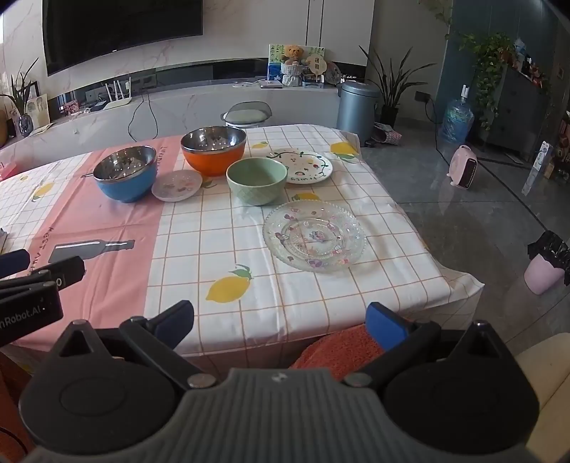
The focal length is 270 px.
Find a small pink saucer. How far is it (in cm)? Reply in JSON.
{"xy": [176, 185], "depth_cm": 45.5}
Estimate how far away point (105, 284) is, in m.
0.29
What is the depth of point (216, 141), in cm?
49.0
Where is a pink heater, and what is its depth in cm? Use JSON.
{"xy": [463, 173], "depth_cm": 122.3}
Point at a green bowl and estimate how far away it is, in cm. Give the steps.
Position in the image: (257, 189)
Opposite edges: (227, 181), (286, 181)
Apparent size = 286 - 227 = 59 px
Real size ≈ 8.7 cm
Distance from the camera = focal length × real size / apparent size = 270 × 8.7 / 59 = 39.8 cm
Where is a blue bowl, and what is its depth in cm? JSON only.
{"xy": [125, 185], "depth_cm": 37.3}
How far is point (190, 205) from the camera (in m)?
0.42
